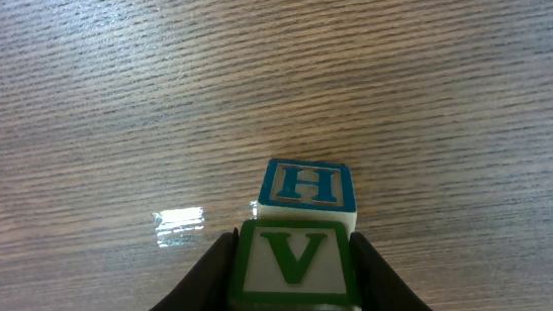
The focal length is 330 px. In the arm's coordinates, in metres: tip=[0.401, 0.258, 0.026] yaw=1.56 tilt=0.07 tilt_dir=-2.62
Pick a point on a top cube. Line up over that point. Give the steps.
Top cube: pixel (306, 190)
Where the gripper would land: (292, 248)
Error right in the image ≈ 0.004 m
Error up in the image ≈ 0.010 m
Image right, in the arm's axes = (cos(yaw), sin(yaw)) = (cos(1.56), sin(1.56)) = (0.011, 1.000)
Image up, in the arm's axes = (-sin(yaw), cos(yaw)) = (-1.000, 0.011)
Move = error right × image right + error up × image up = 0.004 × (0.011, 1.000) + 0.010 × (-1.000, 0.011) = (-0.010, 0.004) m
Goal = tip + move = (0.401, 0.258) + (-0.010, 0.004) = (0.391, 0.262) m
Distance to move = √((-0.010)² + 0.004²) = 0.011 m
Lined up before the move (within 0.02 m)? 0.011 < 0.02, so yes
